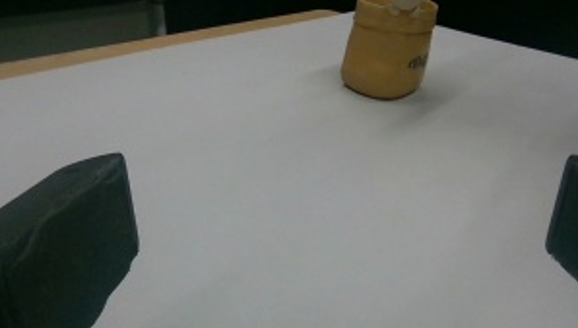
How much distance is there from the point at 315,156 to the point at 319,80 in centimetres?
14.6

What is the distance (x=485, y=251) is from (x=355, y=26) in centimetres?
23.7

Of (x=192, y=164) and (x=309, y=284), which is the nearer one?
(x=309, y=284)

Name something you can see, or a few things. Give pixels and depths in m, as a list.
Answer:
- tan cup [386,45]: 0.364 m

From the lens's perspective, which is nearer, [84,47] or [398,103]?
[398,103]

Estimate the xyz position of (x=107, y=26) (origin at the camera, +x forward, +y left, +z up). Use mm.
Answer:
(1753, 725, 551)

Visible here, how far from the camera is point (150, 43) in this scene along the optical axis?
54.8 centimetres

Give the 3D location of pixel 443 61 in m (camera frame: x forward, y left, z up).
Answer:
(0.497, -0.184, 0.122)

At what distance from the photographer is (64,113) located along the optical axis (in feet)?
1.078

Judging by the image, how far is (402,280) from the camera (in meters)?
0.201

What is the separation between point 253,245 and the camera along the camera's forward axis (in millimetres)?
217

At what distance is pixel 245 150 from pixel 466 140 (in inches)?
6.87

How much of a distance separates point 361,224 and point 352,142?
0.311 feet

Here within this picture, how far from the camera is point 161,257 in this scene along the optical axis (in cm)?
20.7

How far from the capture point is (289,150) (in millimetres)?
302

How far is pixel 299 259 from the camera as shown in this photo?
0.210 m

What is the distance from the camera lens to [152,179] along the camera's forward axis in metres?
0.262

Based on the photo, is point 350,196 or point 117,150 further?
point 117,150
